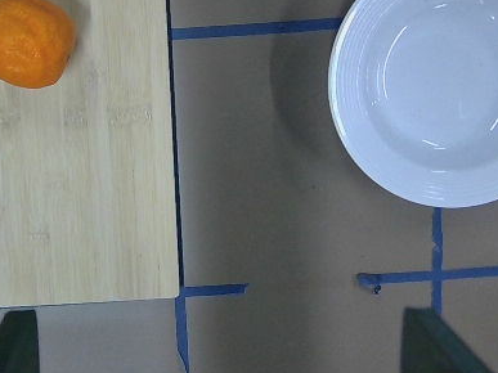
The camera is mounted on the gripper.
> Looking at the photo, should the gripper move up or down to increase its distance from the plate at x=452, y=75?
down
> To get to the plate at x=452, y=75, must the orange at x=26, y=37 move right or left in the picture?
right
